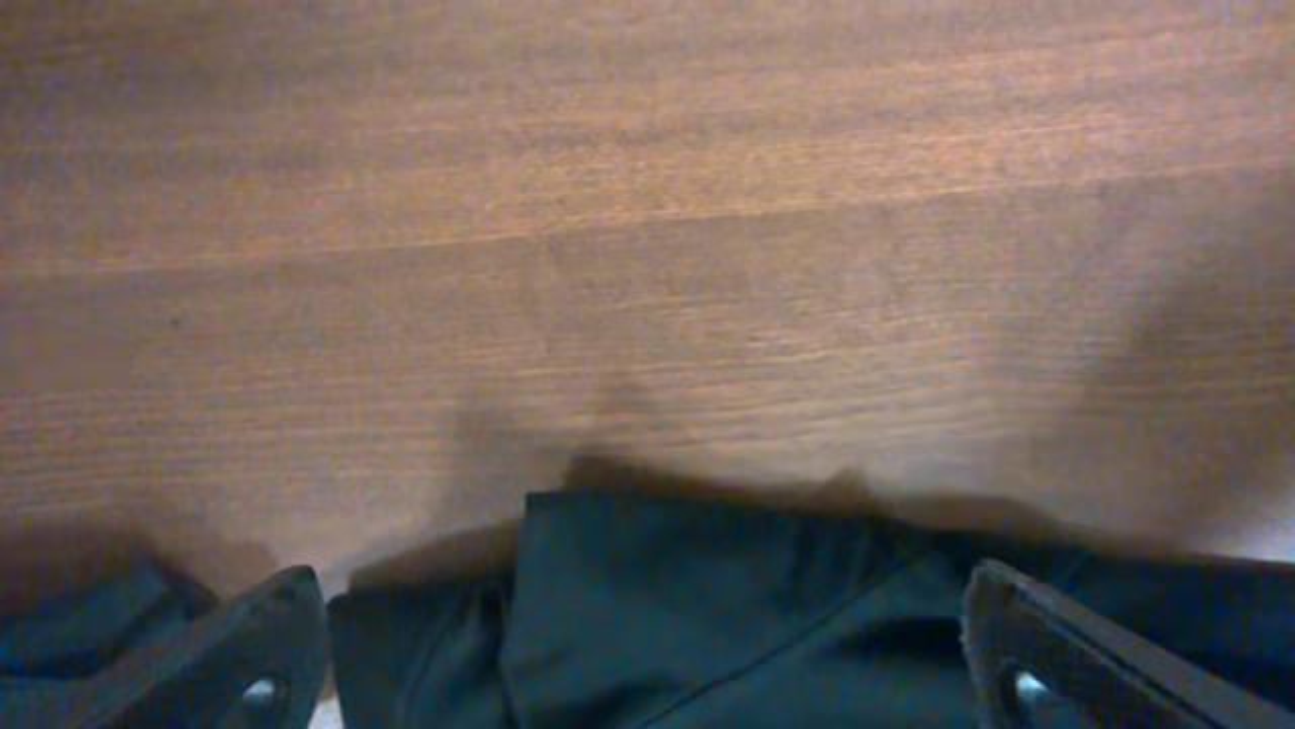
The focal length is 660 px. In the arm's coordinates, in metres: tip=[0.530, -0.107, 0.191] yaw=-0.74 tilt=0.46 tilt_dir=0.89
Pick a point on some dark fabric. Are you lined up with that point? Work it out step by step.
Dark fabric: at (695, 614)
Where the gripper would land: (659, 444)
Offset right in the picture: about 0.014 m
Offset up in the picture: about -0.062 m
Picture right, in the arm's axes = (cos(yaw), sin(yaw)) = (cos(-0.74), sin(-0.74)) = (0.738, -0.674)
Picture up, in the arm's axes = (-sin(yaw), cos(yaw)) = (0.674, 0.738)
Move = offset right * picture right + offset up * picture up = 0.014 * (0.738, -0.674) + (-0.062) * (0.674, 0.738) = (-0.031, -0.055) m
Goal = tip + move = (0.530, -0.107) + (-0.031, -0.055) = (0.499, -0.162) m
Distance to move = sqrt((-0.031)^2 + (-0.055)^2) = 0.063 m
Lined up (within 0.02 m)? 0.063 >= 0.02, so no
